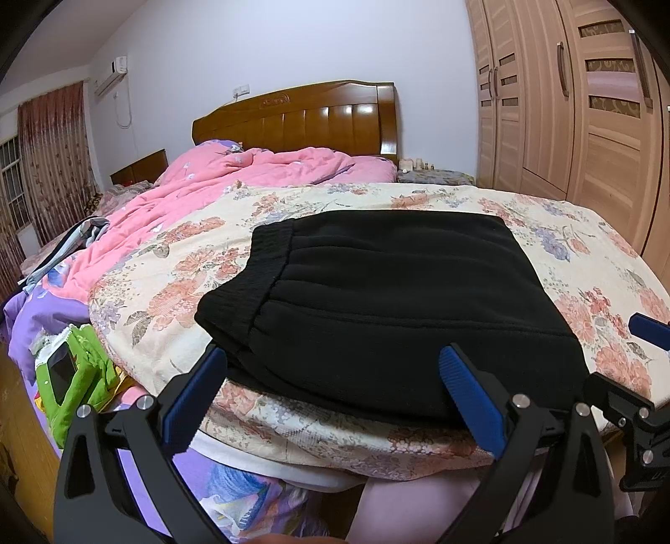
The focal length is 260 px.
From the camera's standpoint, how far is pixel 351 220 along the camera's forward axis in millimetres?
278

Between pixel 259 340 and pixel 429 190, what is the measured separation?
20.60 inches

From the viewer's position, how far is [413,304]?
6.63 inches

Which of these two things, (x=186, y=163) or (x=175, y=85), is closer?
(x=186, y=163)

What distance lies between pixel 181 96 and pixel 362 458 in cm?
292.2

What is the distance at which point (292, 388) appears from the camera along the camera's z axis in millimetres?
147

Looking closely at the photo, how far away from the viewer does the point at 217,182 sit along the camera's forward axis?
1105mm

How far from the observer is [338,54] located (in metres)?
1.378

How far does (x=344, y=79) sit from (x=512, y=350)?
79.04 inches

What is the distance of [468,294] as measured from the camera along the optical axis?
17.2 centimetres

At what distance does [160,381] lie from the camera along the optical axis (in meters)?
0.209

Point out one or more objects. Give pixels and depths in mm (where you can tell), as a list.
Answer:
- floral bedspread (175, 268): 358 mm
- wooden headboard (301, 121): 1623 mm
- pink quilt (236, 180)
- wardrobe (586, 104)

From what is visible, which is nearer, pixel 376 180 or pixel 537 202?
pixel 537 202

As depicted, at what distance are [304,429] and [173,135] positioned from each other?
293.0 centimetres

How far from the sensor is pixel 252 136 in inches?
68.55

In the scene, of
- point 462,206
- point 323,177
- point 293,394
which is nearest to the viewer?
point 293,394

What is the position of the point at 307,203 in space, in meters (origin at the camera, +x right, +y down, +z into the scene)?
(-0.058, -0.155, 0.539)

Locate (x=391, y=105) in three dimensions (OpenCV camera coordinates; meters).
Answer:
(0.385, -1.154, 1.448)
